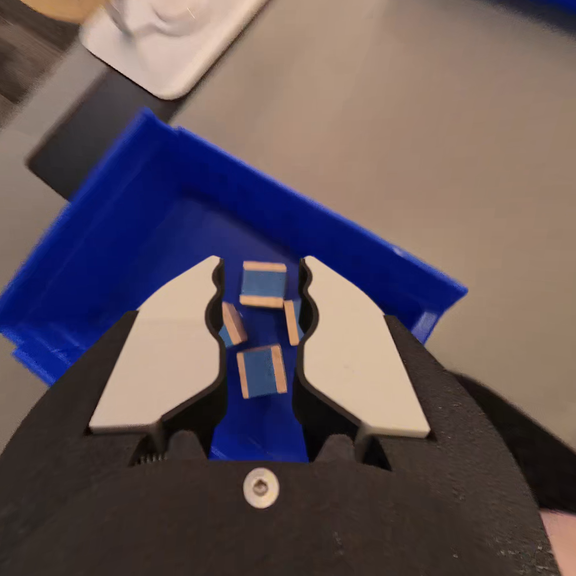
What's the distance from my viewpoint to the point at (x=376, y=431)? (in millimetres) Format: JSON
=> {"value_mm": 65}
Is the point at (x=313, y=364) more remote from the camera than the point at (x=35, y=170)? Format: JSON
=> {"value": false}
is the point at (x=185, y=151) further away than 100mm from cam
Format: JSON
=> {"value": true}
Note to self: check how much farther the point at (x=501, y=395) is from the camera than the point at (x=200, y=349). (in millimetres) Format: JSON
=> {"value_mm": 216}
Give me the direct distance from the point at (x=313, y=364) to the point at (x=376, y=431). (in millimetres) Format: JSON
=> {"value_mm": 20}
What distance separates the point at (x=227, y=313) from the camera? (in millimetres) Format: JSON
=> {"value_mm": 265}
